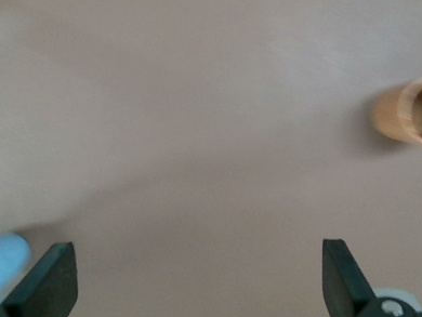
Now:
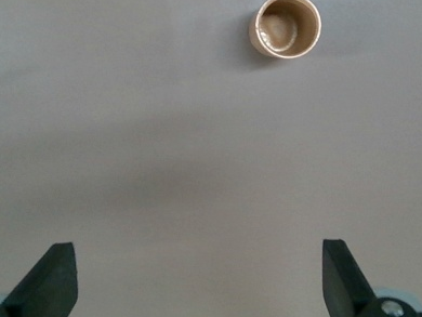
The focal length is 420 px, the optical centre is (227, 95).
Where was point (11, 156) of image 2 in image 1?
[133, 273]
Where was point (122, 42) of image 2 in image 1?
[239, 141]
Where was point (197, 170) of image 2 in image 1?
hidden
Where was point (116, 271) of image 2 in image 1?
out of view
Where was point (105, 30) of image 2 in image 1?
[220, 131]
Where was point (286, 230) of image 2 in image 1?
out of view
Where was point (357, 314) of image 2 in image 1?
on the gripper
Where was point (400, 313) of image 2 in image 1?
on the gripper
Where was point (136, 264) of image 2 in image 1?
out of view
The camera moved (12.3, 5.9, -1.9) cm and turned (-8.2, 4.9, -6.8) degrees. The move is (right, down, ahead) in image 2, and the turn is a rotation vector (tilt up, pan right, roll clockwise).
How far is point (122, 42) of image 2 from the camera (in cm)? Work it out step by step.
Match in image 1: (239, 141)
Lens distortion: small
With the camera's turn undone = (239, 141) rotated by (8.2, -4.9, 6.8) degrees = (201, 80)
Disparity in x = 201 - 122 = 79 px
Pixels from centre = 201 - 227 = -26 px
Depth = (focal length · move right - pixels from centre · move ahead) / disparity = (420 · 12.3 - (-26) · (-1.9)) / 79 = (5166 - 49.4) / 79 = 5116.6 / 79 = 64.8 cm
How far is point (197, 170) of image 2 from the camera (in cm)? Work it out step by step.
Match in image 1: hidden, so can't triangulate
Depth ≈ 66.8 cm
